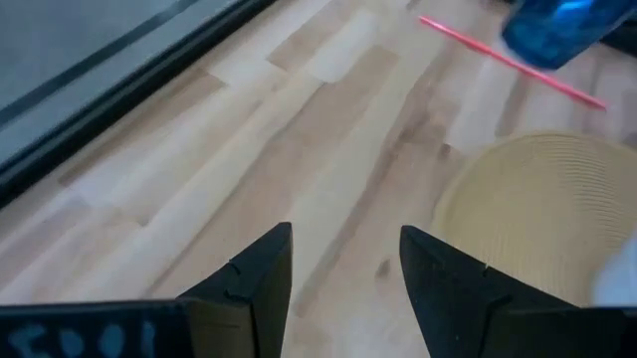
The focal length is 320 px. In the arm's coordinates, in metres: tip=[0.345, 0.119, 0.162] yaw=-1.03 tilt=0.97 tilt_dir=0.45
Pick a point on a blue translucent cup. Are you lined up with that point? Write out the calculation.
Blue translucent cup: at (553, 28)
Where the gripper would land if lowered straight down: (307, 328)
Gap right in the picture ~ 0.173 m
Gap up in the picture ~ 0.193 m
Picture right, in the arm's axes = (cos(yaw), sin(yaw)) = (cos(-1.03), sin(-1.03)) = (0.515, -0.857)
Picture up, in the arm's axes = (-sin(yaw), cos(yaw)) = (0.857, 0.515)
Move = gap right * picture right + gap up * picture up = 0.173 * (0.515, -0.857) + 0.193 * (0.857, 0.515) = (0.254, -0.049) m
New position = tip + move = (0.345, 0.119) + (0.254, -0.049) = (0.599, 0.070) m
Distance to move = sqrt(0.254**2 + (-0.049)**2) = 0.259 m
Lined up (within 0.02 m)? 0.259 >= 0.02, so no
